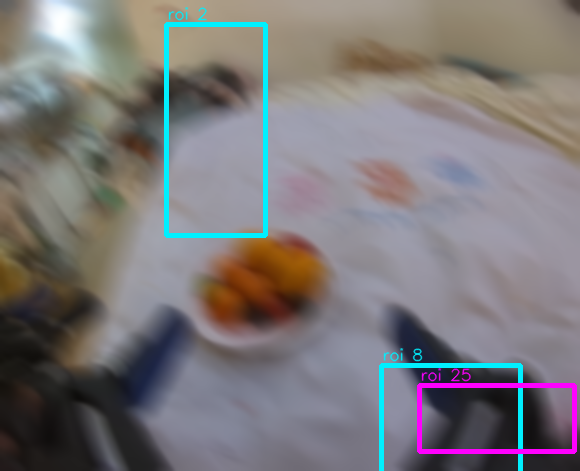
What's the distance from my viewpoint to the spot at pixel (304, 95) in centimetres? About 92.8cm
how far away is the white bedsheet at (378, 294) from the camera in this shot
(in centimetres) About 26.6cm
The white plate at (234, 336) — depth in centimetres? About 26.4cm
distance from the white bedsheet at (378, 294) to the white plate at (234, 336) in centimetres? About 17.3cm
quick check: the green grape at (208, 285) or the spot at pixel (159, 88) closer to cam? The green grape at (208, 285)
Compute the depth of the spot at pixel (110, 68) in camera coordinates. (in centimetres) About 194.8cm
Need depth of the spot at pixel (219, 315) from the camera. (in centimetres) About 27.3cm
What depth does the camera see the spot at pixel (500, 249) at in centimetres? About 24.2cm
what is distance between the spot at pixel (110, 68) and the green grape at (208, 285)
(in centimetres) About 351.6cm
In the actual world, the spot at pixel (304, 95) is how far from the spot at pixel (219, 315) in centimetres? About 96.5cm
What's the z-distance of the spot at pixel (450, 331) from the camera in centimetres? About 21.3cm
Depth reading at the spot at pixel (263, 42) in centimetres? About 119.7cm
